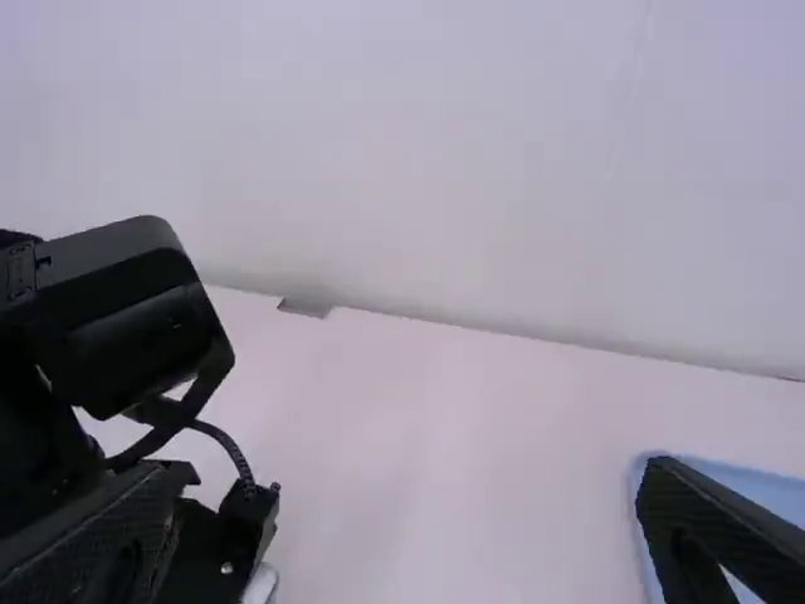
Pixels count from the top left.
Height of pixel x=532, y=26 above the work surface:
321 millimeters.
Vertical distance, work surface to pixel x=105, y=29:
291 millimeters.
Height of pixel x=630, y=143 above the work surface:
229 millimeters.
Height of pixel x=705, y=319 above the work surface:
49 millimeters.
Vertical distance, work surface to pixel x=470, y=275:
59 millimeters.
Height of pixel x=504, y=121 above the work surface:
237 millimeters.
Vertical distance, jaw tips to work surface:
259 millimeters.
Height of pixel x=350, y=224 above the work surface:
102 millimeters.
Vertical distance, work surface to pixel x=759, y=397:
0 millimeters.
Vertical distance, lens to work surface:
340 millimeters.
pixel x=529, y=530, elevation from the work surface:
0 millimeters.
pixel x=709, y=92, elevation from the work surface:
280 millimeters.
